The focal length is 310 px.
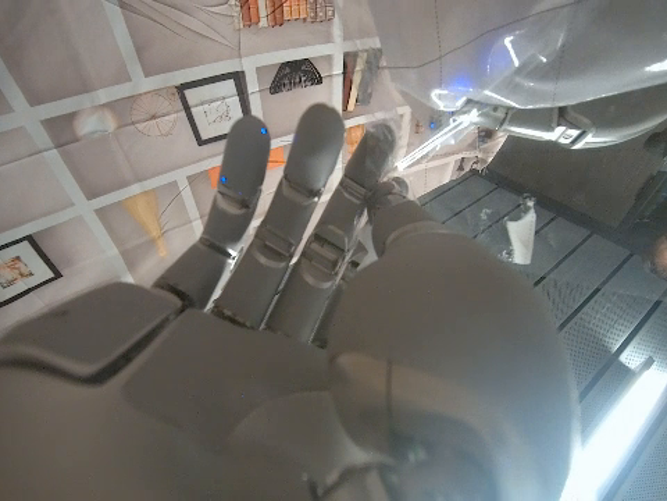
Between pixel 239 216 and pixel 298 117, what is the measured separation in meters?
0.573

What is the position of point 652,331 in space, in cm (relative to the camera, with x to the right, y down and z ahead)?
(152.8, 36.5, 156.2)

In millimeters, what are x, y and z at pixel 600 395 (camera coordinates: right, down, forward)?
(1139, 577, 1368)

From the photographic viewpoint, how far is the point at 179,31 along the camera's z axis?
0.454m

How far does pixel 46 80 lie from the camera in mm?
398

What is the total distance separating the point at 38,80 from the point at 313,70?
16.61 inches

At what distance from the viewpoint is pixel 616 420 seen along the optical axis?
4.265 feet

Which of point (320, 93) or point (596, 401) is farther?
point (596, 401)

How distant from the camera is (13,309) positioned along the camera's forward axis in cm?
51.3

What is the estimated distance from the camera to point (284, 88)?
1.929 ft

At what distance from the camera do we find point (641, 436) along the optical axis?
126.7cm

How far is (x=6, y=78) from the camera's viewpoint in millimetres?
376

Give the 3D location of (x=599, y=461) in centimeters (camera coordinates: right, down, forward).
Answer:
(100.9, 74.3, 121.0)

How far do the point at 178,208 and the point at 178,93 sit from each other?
19.1 cm

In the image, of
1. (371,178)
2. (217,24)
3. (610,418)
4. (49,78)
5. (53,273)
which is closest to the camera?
(371,178)

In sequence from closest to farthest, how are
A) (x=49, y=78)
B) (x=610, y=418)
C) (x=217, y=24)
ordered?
(x=49, y=78)
(x=217, y=24)
(x=610, y=418)

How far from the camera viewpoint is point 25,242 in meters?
0.476

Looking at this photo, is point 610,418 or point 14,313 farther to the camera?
point 610,418

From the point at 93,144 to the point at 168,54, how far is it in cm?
17.1

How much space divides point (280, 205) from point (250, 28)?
0.514 metres

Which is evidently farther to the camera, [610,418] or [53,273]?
[610,418]

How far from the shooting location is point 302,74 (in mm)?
593

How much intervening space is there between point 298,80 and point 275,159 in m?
0.146
